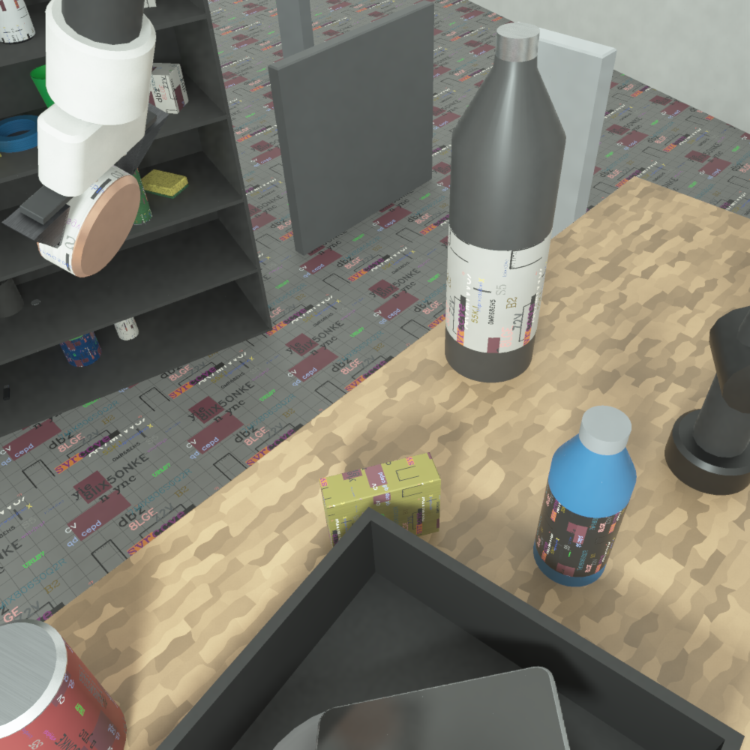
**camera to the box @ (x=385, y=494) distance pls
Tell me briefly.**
Approximately 0.521 m.

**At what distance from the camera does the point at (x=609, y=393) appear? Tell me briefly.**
0.674 m.

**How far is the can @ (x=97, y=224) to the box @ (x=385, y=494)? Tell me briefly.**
Around 0.281 m, point to point.

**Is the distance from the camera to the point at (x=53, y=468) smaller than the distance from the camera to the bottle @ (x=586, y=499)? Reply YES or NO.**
NO.

